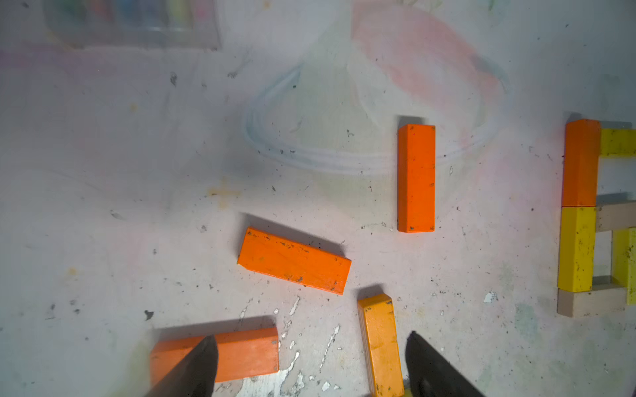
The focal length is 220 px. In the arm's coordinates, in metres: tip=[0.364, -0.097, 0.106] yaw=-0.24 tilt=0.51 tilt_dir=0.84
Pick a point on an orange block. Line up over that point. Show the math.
Orange block: pixel (281, 258)
Spot straight below the gripper: (284, 277)
Gap right in the picture ≈ -0.002 m
Gap up in the picture ≈ 0.014 m
Picture right, in the arm's axes = (cos(yaw), sin(yaw)) = (cos(-0.24), sin(-0.24)) = (0.971, -0.238)
Picture up, in the arm's axes = (-sin(yaw), cos(yaw)) = (0.238, 0.971)
Move = gap right · picture right + gap up · picture up = -0.002 · (0.971, -0.238) + 0.014 · (0.238, 0.971) = (0.001, 0.014) m
Target = tip + move = (0.364, -0.097) + (0.001, 0.014) = (0.365, -0.083) m
Length of the move = √(0.001² + 0.014²) = 0.014 m
Lined up before the move (within 0.02 m)? 0.014 < 0.02, so yes
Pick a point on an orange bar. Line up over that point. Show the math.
Orange bar: pixel (376, 315)
Spot straight below the gripper: (284, 277)
Gap right in the picture ≈ 0.080 m
Gap up in the picture ≈ -0.037 m
Picture right, in the arm's axes = (cos(yaw), sin(yaw)) = (cos(-0.24), sin(-0.24)) = (0.971, -0.238)
Picture up, in the arm's axes = (-sin(yaw), cos(yaw)) = (0.238, 0.971)
Move = gap right · picture right + gap up · picture up = 0.080 · (0.971, -0.238) + (-0.037) · (0.238, 0.971) = (0.069, -0.055) m
Target = tip + move = (0.364, -0.097) + (0.069, -0.055) = (0.433, -0.152) m
Length of the move = √(0.069² + (-0.055)²) = 0.088 m
Lined up before the move (within 0.02 m)? 0.088 ≥ 0.02, so no
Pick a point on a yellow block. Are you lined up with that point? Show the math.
Yellow block: pixel (570, 230)
Spot straight below the gripper: (284, 277)
Gap right in the picture ≈ 0.316 m
Gap up in the picture ≈ 0.026 m
Picture right, in the arm's axes = (cos(yaw), sin(yaw)) = (cos(-0.24), sin(-0.24)) = (0.971, -0.238)
Picture up, in the arm's axes = (-sin(yaw), cos(yaw)) = (0.238, 0.971)
Move = gap right · picture right + gap up · picture up = 0.316 · (0.971, -0.238) + 0.026 · (0.238, 0.971) = (0.313, -0.050) m
Target = tip + move = (0.364, -0.097) + (0.313, -0.050) = (0.677, -0.147) m
Length of the move = √(0.313² + (-0.050)²) = 0.317 m
Lined up (within 0.02 m)? 0.317 ≥ 0.02, so no
